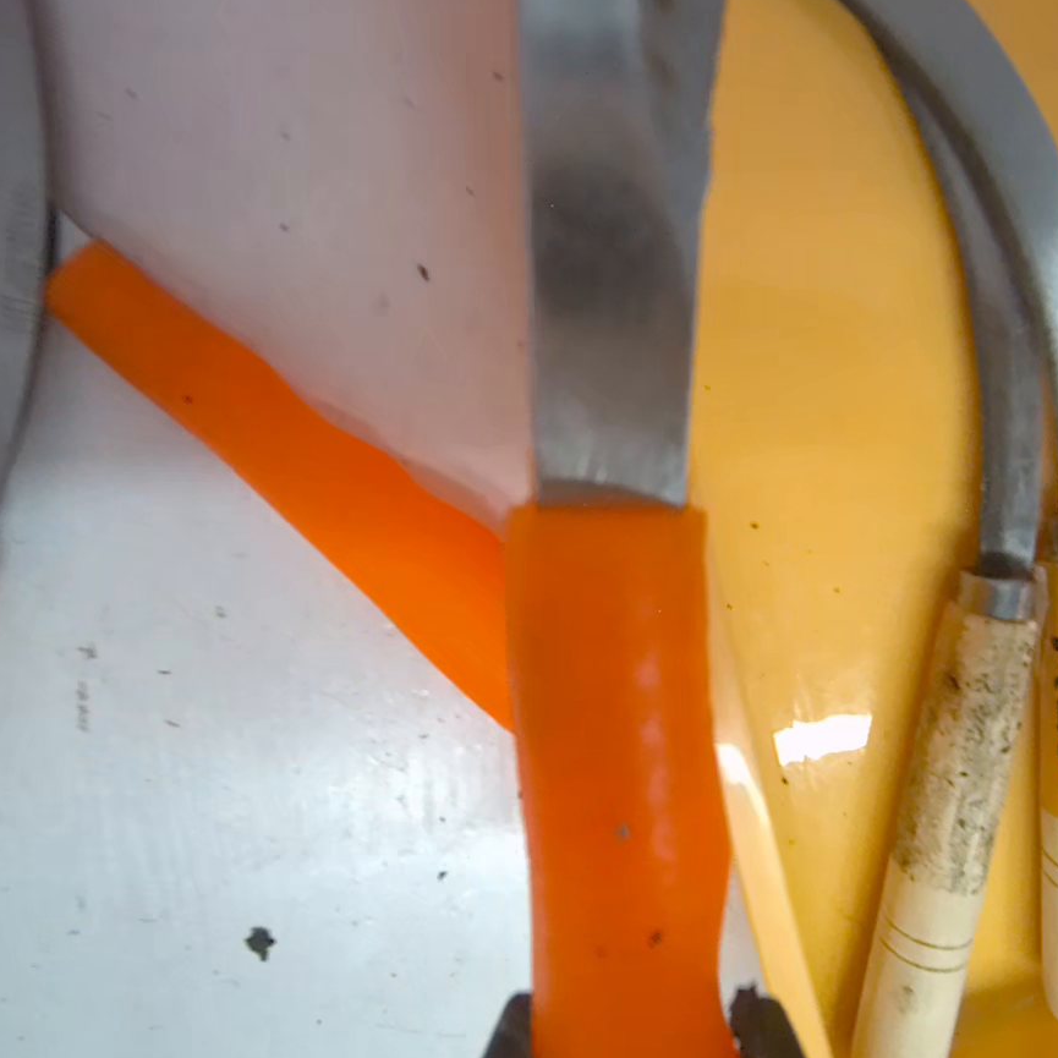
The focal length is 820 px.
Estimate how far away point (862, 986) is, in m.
0.23
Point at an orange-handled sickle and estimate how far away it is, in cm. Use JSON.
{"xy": [626, 832], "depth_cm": 7.3}
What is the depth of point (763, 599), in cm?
19.4
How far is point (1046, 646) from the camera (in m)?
0.20
